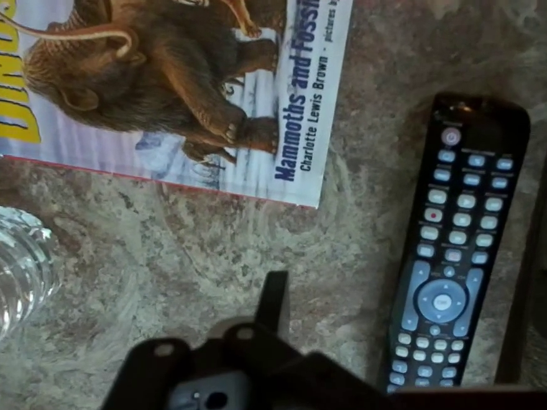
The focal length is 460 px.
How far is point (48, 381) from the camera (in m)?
0.302
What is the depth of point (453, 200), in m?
0.226
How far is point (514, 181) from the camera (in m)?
0.223
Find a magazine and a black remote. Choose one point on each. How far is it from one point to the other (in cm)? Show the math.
Magazine: pixel (189, 104), depth ≈ 23.3 cm
Black remote: pixel (478, 126), depth ≈ 21.4 cm
Difference across the image ≈ 14.3 cm
Depth difference = 23.3 - 21.4 = 1.9 cm
Straight-line distance = √(difference across the image² + depth difference²) = √(14.3² + 1.9²) = 14.4 cm
